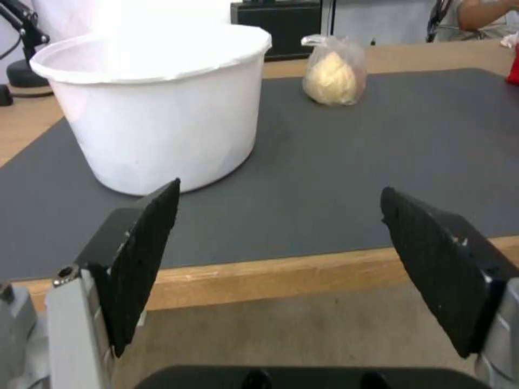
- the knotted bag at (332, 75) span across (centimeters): 9.1
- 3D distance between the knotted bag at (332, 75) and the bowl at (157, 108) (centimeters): 27.6
